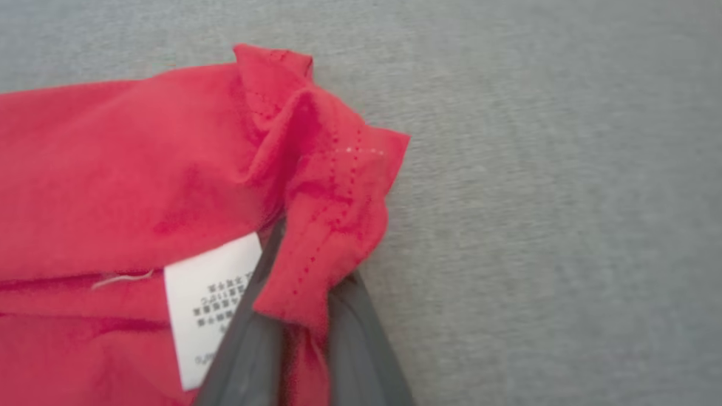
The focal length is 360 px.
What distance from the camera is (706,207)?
125mm

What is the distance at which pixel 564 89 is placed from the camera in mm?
145

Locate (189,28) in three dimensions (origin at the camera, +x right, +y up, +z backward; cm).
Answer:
(-7.3, 7.4, -14.9)

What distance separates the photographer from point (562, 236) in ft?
0.379

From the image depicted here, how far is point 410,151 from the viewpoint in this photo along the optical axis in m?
0.126

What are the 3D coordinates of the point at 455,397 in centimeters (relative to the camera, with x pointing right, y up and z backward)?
(2.4, -4.9, -9.3)

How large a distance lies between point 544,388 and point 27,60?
0.219 meters

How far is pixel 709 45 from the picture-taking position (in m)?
0.168

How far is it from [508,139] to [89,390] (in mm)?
147

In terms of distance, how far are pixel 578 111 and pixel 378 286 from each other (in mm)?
99

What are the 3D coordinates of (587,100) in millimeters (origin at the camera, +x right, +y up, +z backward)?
(82, 38, -143)

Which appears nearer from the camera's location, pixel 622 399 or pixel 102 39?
pixel 622 399

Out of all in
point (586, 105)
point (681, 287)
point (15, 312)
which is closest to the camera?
point (15, 312)

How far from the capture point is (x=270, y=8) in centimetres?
15.9

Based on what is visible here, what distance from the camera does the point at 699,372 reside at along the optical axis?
0.100 metres

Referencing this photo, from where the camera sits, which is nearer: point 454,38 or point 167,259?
point 167,259

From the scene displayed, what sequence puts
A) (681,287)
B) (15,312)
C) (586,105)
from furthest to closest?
(586,105), (681,287), (15,312)

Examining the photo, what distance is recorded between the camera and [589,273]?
111mm

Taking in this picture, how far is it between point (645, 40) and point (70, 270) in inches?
9.10

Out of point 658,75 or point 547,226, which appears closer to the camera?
point 547,226

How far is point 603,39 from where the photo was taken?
6.39 inches

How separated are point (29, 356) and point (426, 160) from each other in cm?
13.0

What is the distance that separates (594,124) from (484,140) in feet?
0.136
